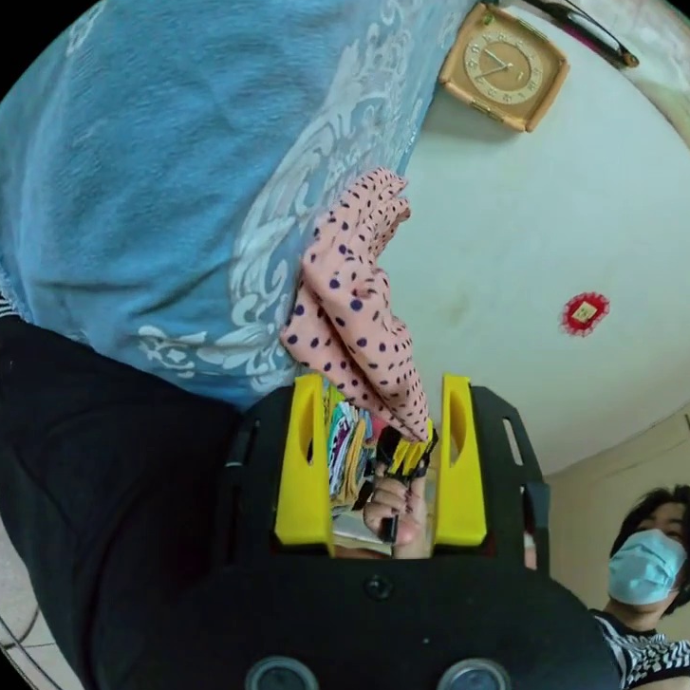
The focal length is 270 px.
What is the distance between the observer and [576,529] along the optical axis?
5.111 feet

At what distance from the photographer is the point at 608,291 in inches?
33.78

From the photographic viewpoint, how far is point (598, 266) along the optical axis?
0.813m

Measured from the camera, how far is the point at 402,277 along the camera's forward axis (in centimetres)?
118.9

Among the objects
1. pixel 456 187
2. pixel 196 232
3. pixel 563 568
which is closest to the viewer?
pixel 196 232

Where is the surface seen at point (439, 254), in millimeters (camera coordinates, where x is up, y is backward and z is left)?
(391, -1058, -389)

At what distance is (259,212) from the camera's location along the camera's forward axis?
96 mm

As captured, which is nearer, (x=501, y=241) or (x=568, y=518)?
(x=501, y=241)

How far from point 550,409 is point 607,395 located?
0.466 metres

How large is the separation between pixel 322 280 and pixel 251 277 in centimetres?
4.6

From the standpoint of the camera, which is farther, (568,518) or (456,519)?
(568,518)

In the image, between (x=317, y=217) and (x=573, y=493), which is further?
(x=573, y=493)

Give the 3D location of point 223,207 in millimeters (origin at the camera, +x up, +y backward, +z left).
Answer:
(47, -81, 42)

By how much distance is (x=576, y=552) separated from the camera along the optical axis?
4.552ft

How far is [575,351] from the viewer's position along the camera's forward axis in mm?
1150

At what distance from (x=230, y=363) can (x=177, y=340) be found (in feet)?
0.110

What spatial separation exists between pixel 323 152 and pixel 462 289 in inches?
46.02

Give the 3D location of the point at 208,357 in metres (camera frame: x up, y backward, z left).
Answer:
(-0.005, -0.134, 0.073)

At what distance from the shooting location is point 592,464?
5.879 feet

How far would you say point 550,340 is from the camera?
1.167m

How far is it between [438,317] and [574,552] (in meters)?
2.738

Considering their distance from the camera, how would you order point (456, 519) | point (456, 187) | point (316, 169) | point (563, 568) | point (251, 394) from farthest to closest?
point (563, 568) → point (456, 187) → point (251, 394) → point (316, 169) → point (456, 519)

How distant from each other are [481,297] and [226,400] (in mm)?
1229
